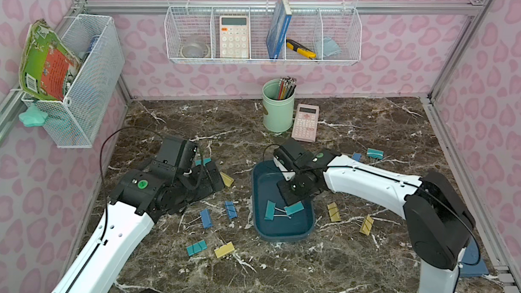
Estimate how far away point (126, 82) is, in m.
1.212
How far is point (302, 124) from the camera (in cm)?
112.5
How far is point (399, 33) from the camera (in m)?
1.066
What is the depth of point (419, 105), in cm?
121.2
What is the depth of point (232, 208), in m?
0.938
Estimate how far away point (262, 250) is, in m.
0.865
